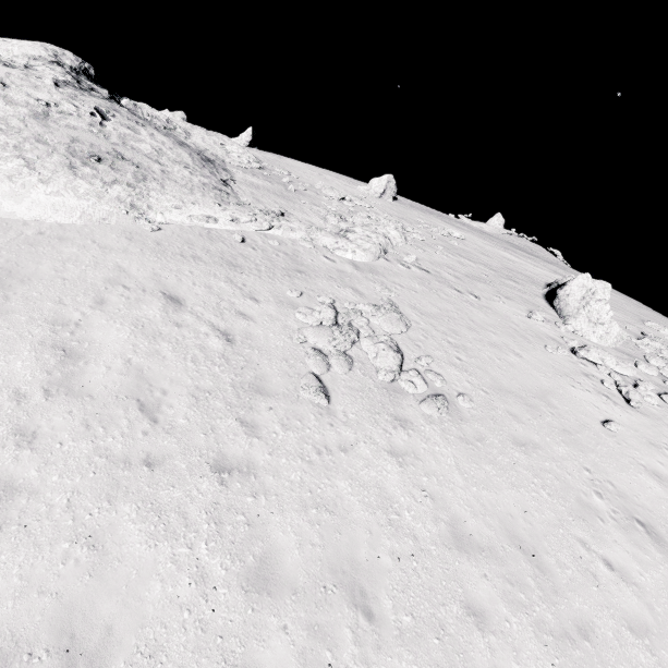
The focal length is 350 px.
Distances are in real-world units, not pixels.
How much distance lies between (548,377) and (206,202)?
55.9 ft

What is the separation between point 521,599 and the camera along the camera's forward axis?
7.07m

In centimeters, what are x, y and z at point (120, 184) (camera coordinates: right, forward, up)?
(-886, 1433, 620)

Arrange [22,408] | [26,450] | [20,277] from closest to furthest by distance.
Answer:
[26,450], [22,408], [20,277]

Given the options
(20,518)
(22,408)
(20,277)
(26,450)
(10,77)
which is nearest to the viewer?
(20,518)

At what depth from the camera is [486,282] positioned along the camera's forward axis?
2075 centimetres

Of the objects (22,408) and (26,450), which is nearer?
(26,450)

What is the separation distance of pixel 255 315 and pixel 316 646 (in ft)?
27.9

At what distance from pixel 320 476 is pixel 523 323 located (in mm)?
14089

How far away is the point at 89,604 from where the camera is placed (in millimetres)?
5137

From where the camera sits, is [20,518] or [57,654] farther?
[20,518]

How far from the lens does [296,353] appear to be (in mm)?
10635

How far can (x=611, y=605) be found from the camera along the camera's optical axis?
7539 millimetres

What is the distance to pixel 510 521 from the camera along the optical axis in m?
8.33

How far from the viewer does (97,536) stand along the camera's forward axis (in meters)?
5.75

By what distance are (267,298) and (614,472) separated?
1229 centimetres

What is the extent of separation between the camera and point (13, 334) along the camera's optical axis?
8.19 m

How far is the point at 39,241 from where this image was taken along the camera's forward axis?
11.2 metres

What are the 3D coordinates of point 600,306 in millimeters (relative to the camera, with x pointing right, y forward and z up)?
(13189, 17422, 1356)

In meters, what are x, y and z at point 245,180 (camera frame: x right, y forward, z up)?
(-6.21, 24.41, 10.82)

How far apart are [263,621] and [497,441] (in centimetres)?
764

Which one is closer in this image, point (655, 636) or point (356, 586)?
point (356, 586)

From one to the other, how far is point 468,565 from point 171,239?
14276 millimetres
